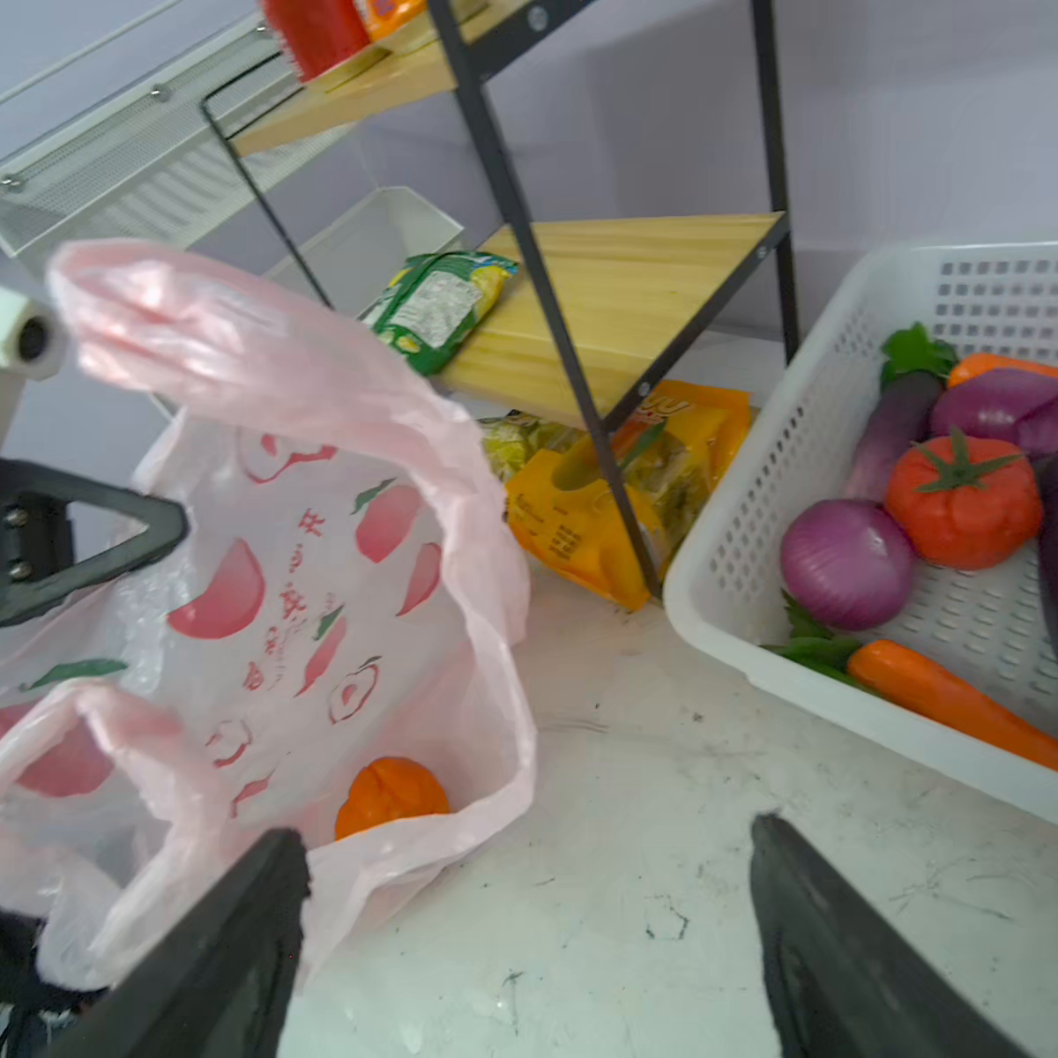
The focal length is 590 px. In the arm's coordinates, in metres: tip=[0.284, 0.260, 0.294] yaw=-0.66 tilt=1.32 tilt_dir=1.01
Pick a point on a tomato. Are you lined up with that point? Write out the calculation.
Tomato: at (959, 499)
Spot straight below the gripper: below the picture
Offset right in the picture ~ 0.188 m
Offset up in the picture ~ 0.210 m
Picture right, in the arm's axes = (cos(yaw), sin(yaw)) = (cos(-0.66), sin(-0.66)) = (0.790, -0.613)
Picture up, in the arm's axes = (-sin(yaw), cos(yaw)) = (0.613, 0.790)
Move = offset right * picture right + offset up * picture up = 0.188 * (0.790, -0.613) + 0.210 * (0.613, 0.790) = (0.277, 0.051) m
Target = tip + move = (0.284, 0.260) + (0.277, 0.051) = (0.561, 0.311) m
Distance to move = sqrt(0.277**2 + 0.051**2) = 0.282 m
Lined up (within 0.02 m)? 0.282 >= 0.02, so no
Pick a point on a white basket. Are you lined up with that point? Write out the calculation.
White basket: at (718, 587)
Spot straight below the gripper: below the picture
Offset right in the picture ~ 0.050 m
Offset up in the picture ~ 0.190 m
Picture right, in the arm's axes = (cos(yaw), sin(yaw)) = (cos(-0.66), sin(-0.66)) = (0.790, -0.613)
Picture up, in the arm's axes = (-sin(yaw), cos(yaw)) = (0.613, 0.790)
Move = offset right * picture right + offset up * picture up = 0.050 * (0.790, -0.613) + 0.190 * (0.613, 0.790) = (0.156, 0.119) m
Target = tip + move = (0.284, 0.260) + (0.156, 0.119) = (0.440, 0.379) m
Distance to move = sqrt(0.156**2 + 0.119**2) = 0.196 m
Lined up (within 0.02 m)? 0.196 >= 0.02, so no
